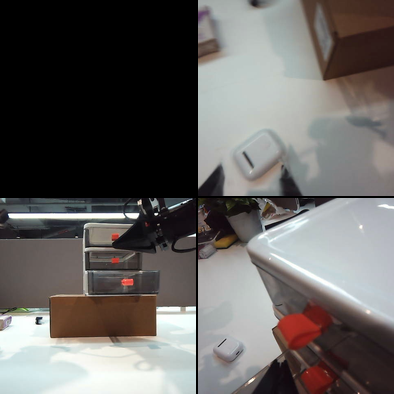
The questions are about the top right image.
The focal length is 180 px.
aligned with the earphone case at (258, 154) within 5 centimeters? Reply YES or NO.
NO.
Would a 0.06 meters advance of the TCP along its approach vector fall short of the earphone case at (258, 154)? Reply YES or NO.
YES.
